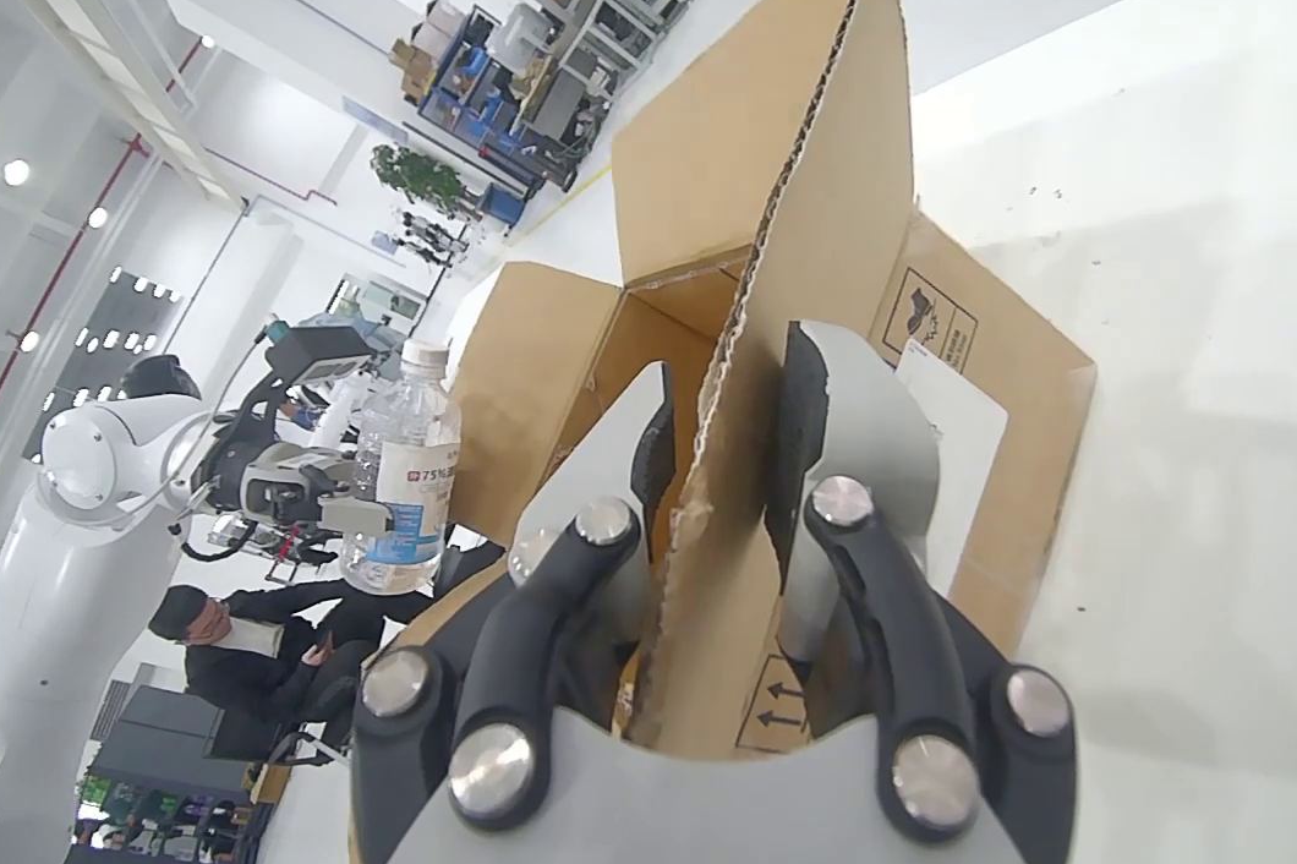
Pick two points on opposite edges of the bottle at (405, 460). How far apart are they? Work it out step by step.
Actual size ~ 17.5 cm
Edges: (388, 594), (421, 343)
Size in the image = sqrt((421 - 388)**2 + (594 - 343)**2) = 253 px
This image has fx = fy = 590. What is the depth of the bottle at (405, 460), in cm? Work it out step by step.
Distance from the camera = focal length * actual size / size in the image = 590 * 17.5 / 253 = 40.8 cm
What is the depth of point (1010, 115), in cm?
42.8
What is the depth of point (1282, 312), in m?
0.238
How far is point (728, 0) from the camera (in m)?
3.573
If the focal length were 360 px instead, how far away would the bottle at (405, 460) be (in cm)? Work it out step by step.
Distance from the camera = focal length * actual size / size in the image = 360 * 17.5 / 253 = 24.9 cm
